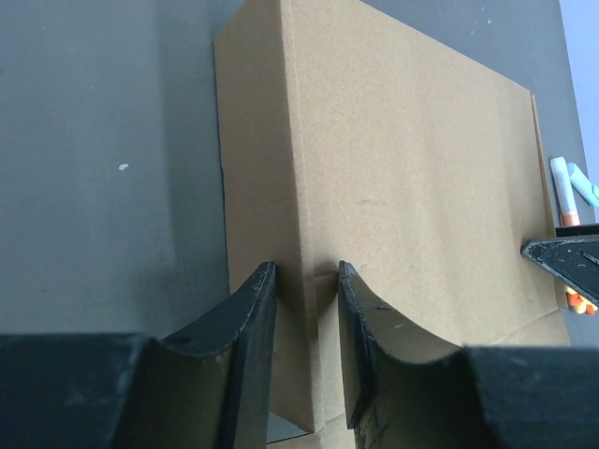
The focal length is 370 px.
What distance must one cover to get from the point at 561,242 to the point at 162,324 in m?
0.27

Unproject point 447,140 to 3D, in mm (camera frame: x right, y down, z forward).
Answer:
(87, -51, 220)

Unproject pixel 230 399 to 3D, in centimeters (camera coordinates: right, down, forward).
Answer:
(-1.2, 2.9, 6.1)

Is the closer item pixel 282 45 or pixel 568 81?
pixel 282 45

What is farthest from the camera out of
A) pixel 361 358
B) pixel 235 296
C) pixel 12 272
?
pixel 12 272

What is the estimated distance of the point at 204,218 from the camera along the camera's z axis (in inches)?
6.95

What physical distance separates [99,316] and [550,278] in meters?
0.33

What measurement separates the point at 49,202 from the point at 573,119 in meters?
0.70

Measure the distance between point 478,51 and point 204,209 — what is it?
359 millimetres

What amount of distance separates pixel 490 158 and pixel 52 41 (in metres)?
0.26

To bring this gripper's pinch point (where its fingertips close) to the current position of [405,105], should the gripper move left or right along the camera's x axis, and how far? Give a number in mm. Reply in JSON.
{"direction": "right", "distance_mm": 54}

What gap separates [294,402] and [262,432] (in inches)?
1.74

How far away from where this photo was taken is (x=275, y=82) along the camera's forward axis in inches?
5.83

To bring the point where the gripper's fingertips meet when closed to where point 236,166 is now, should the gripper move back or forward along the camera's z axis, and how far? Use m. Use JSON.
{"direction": "forward", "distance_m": 0.022}

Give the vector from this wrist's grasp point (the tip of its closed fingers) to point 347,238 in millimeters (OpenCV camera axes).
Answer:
(18, -13, 10)

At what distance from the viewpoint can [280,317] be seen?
14.5 cm

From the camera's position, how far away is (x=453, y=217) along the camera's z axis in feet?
0.71

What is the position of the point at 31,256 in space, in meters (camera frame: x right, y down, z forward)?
(-0.100, 0.012, 0.133)

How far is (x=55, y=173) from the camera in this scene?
14.0cm

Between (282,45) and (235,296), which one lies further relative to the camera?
(282,45)

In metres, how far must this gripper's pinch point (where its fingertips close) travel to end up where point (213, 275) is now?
0.05

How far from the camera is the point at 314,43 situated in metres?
0.16

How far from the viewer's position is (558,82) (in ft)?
1.79

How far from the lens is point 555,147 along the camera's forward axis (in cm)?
50.7

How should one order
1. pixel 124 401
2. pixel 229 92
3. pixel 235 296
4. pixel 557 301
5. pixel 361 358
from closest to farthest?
1. pixel 124 401
2. pixel 361 358
3. pixel 235 296
4. pixel 229 92
5. pixel 557 301

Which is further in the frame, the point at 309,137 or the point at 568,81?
the point at 568,81

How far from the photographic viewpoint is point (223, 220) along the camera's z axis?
0.18m
